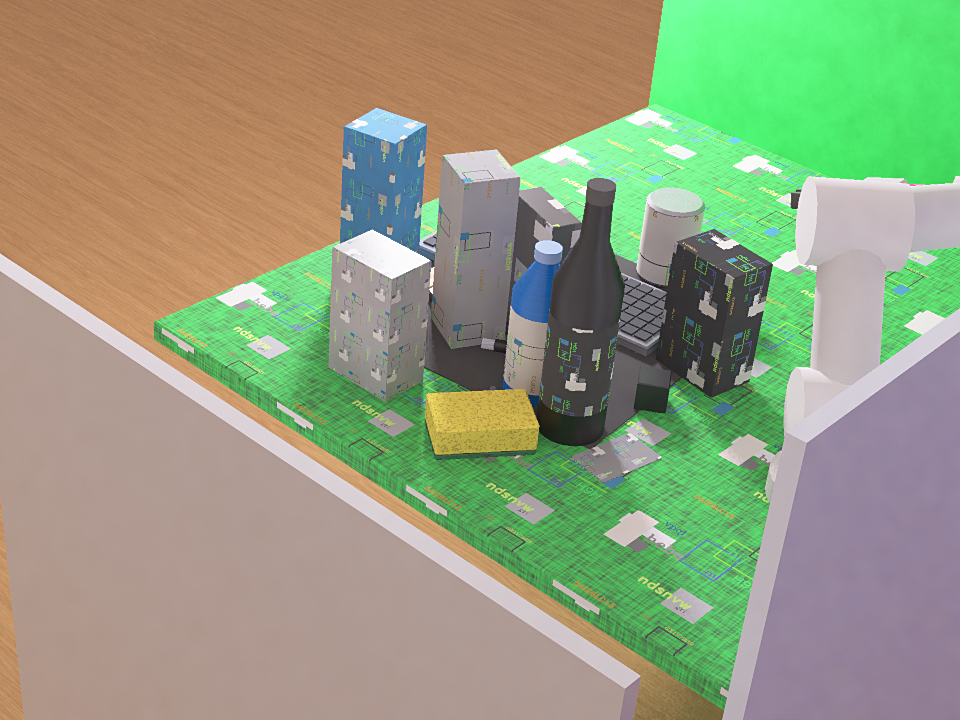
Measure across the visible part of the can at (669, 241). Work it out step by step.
Physical span ≈ 12.6 cm
Edge pixels: (663, 287), (678, 188)
Span in pixels = √((678 − 663)² + (287 − 188)²) = 100 px
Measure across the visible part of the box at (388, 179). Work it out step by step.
Physical span ≈ 9.9 cm
Edge pixels: (342, 177), (423, 182)
Span in pixels = √((423 − 342)² + (182 − 177)²) = 81 px
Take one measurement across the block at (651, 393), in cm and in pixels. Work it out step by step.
Physical span ≈ 4.6 cm
Edge pixels: (649, 410), (656, 369)
Span in pixels = √((656 − 649)² + (410 − 369)²) = 42 px
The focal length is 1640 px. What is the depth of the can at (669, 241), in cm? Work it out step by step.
Distance = focal length × physical span ÷ span in pixels = 1640 × 12.6 ÷ 100 = 206.6 cm
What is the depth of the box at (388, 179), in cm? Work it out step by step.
Distance = focal length × physical span ÷ span in pixels = 1640 × 9.9 ÷ 81 = 200.4 cm
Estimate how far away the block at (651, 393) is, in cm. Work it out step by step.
Distance = focal length × physical span ÷ span in pixels = 1640 × 4.6 ÷ 42 = 179.6 cm
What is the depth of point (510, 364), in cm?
183.6
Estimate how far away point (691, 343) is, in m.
1.89
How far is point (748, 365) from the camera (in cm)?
190.3
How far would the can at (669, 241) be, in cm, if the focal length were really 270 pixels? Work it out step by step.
Distance = focal length × physical span ÷ span in pixels = 270 × 12.6 ÷ 100 = 34.0 cm
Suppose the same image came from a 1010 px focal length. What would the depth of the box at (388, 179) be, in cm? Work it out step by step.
Distance = focal length × physical span ÷ span in pixels = 1010 × 9.9 ÷ 81 = 123.4 cm
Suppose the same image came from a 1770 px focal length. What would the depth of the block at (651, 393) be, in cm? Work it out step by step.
Distance = focal length × physical span ÷ span in pixels = 1770 × 4.6 ÷ 42 = 193.9 cm
